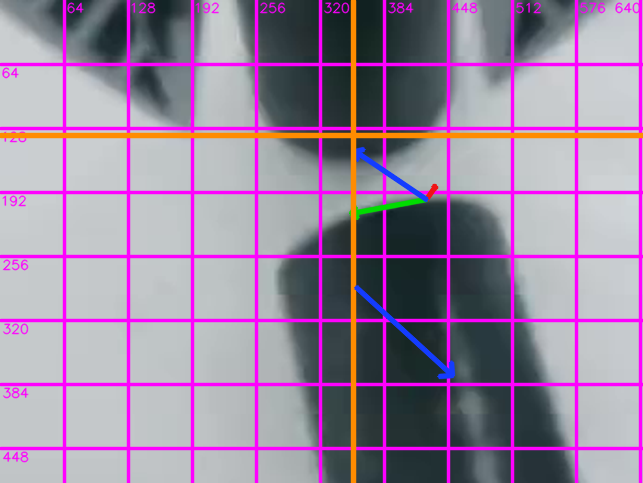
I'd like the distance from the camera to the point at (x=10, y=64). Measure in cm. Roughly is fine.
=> 14 centimetres.
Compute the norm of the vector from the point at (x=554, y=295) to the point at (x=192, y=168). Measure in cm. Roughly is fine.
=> 7 centimetres.
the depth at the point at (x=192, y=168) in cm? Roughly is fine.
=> 15 centimetres.
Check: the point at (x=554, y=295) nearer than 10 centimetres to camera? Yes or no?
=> No.
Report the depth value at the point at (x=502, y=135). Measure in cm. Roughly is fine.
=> 15 centimetres.
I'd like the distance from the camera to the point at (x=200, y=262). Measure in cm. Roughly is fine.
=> 16 centimetres.
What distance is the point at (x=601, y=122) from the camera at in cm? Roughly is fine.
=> 15 centimetres.
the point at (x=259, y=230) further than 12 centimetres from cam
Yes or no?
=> Yes.
